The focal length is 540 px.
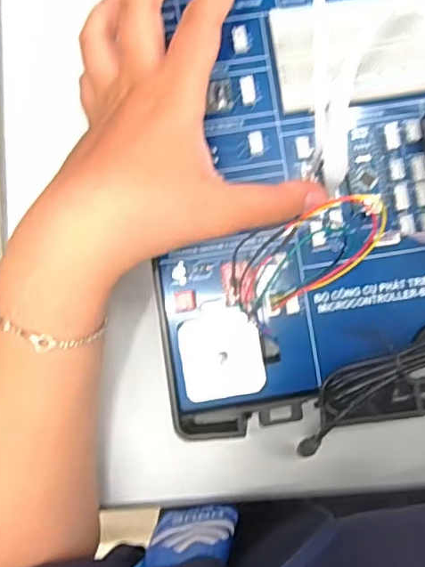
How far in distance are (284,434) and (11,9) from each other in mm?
313

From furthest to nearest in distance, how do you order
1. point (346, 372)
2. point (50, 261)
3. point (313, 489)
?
point (313, 489), point (346, 372), point (50, 261)

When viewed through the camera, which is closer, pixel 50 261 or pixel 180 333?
pixel 50 261

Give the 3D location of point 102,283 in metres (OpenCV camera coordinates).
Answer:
(-0.046, -0.001, 0.244)

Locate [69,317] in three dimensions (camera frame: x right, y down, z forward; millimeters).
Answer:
(-60, 14, 249)

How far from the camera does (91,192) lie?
234mm

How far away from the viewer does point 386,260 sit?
282mm

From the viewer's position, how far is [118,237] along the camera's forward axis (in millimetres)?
236

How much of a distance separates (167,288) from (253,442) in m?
0.109

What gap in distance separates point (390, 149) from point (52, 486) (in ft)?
0.792

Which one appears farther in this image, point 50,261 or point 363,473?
point 363,473

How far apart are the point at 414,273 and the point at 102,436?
207 mm

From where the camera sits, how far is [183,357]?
0.301 metres

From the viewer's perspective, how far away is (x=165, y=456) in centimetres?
34.7

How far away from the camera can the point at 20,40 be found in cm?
35.6

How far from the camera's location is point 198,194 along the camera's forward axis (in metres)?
0.242

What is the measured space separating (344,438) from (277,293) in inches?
4.30

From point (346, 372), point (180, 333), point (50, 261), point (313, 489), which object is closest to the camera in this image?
point (50, 261)

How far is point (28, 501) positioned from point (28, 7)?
292 millimetres

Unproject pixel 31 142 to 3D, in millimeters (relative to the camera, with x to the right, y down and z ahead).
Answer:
(-113, -91, 362)

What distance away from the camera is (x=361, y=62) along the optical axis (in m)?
0.270

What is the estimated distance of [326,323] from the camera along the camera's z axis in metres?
0.290

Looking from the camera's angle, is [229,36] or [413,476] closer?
[229,36]
